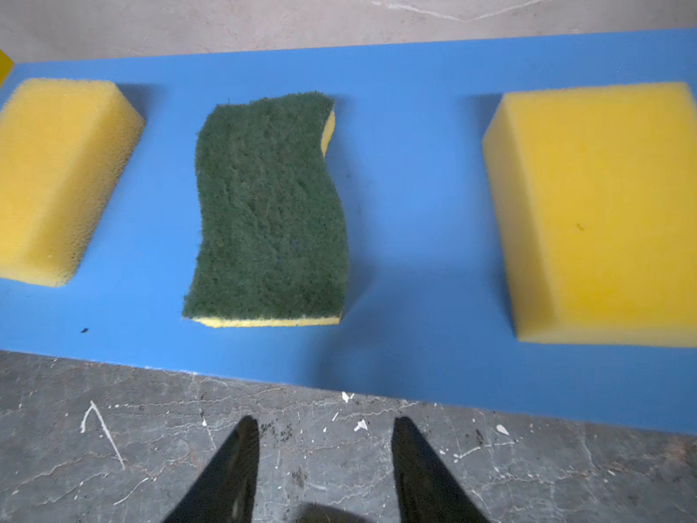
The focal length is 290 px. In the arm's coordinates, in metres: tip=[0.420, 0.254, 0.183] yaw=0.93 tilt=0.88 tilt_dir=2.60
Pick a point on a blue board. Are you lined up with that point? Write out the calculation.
Blue board: pixel (414, 190)
Spot straight below the gripper: (346, 409)
Gap right in the image ≈ 0.045 m
Gap up in the image ≈ 0.102 m
Image right, in the arm's axes = (cos(yaw), sin(yaw)) = (cos(0.93), sin(0.93)) = (0.598, 0.802)
Image up, in the arm's axes = (-sin(yaw), cos(yaw)) = (-0.802, 0.598)
Move = gap right * image right + gap up * image up = 0.045 * (0.598, 0.802) + 0.102 * (-0.802, 0.598) = (-0.055, 0.097) m
Goal = tip + move = (0.420, 0.254) + (-0.055, 0.097) = (0.365, 0.351) m
Length of the move = sqrt((-0.055)^2 + 0.097^2) = 0.112 m
Lined up (within 0.02 m)? 0.112 >= 0.02, so no
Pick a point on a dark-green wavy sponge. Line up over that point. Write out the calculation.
Dark-green wavy sponge: pixel (269, 213)
Spot straight below the gripper: (346, 409)
Gap right in the image ≈ -0.025 m
Gap up in the image ≈ 0.080 m
Image right, in the arm's axes = (cos(yaw), sin(yaw)) = (cos(0.93), sin(0.93)) = (0.598, 0.802)
Image up, in the arm's axes = (-sin(yaw), cos(yaw)) = (-0.802, 0.598)
Move = gap right * image right + gap up * image up = -0.025 * (0.598, 0.802) + 0.080 * (-0.802, 0.598) = (-0.079, 0.028) m
Goal = tip + move = (0.420, 0.254) + (-0.079, 0.028) = (0.341, 0.282) m
Length of the move = sqrt((-0.079)^2 + 0.028^2) = 0.084 m
Lined up before moving (within 0.02 m)? 0.084 >= 0.02, so no
